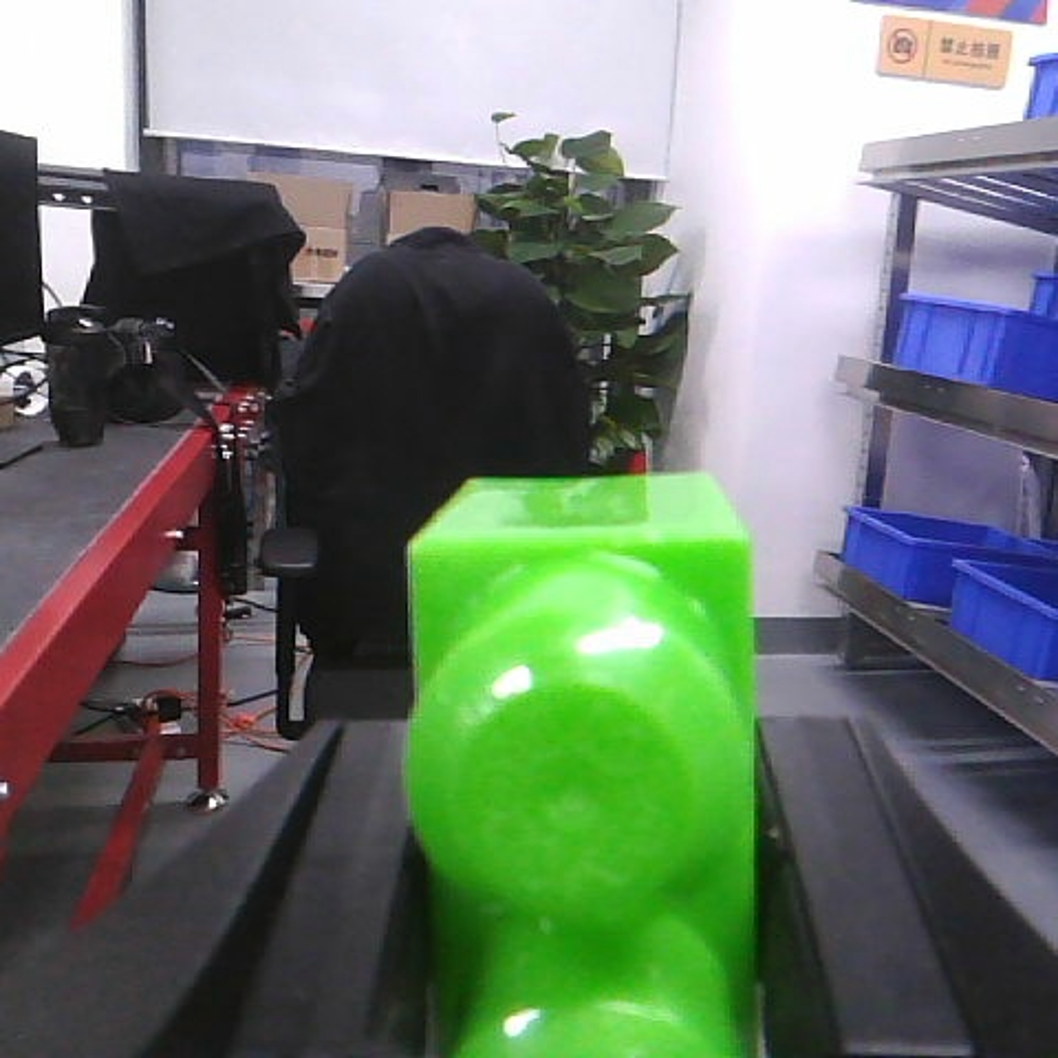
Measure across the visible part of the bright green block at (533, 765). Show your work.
Real size ≈ 2.9 cm
Endpoints: (406, 765), (757, 765)
Size in the image = 757 - 406 = 351 px
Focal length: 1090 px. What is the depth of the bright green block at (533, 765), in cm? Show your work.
Depth = focal length · real size / size in the image = 1090 · 2.9 / 351 = 9.0 cm
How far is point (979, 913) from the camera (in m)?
0.078
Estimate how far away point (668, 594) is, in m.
0.093
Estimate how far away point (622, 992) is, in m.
0.085
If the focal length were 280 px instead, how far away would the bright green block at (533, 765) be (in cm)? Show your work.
Depth = focal length · real size / size in the image = 280 · 2.9 / 351 = 2.3 cm
